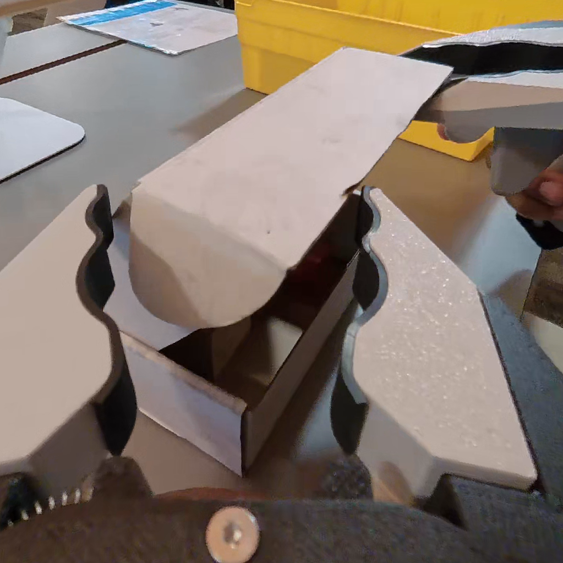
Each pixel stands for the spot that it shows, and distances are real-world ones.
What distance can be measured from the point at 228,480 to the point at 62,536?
15.6cm

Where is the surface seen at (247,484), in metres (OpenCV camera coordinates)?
(-0.016, 0.084, 0.197)

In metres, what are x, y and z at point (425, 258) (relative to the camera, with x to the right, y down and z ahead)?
(0.032, -0.006, 0.105)

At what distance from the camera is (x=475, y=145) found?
1.256 ft

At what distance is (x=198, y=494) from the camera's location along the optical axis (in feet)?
0.62

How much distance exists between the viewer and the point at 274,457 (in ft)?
0.68

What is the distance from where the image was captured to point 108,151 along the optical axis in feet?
1.26

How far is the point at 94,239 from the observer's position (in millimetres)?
101

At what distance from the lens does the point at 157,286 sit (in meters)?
0.12

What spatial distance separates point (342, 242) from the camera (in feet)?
0.79

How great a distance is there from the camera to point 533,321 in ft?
1.25

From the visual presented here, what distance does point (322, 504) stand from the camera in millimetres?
57

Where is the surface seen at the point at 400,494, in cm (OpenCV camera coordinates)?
(1.8, 3.2, 7.5)
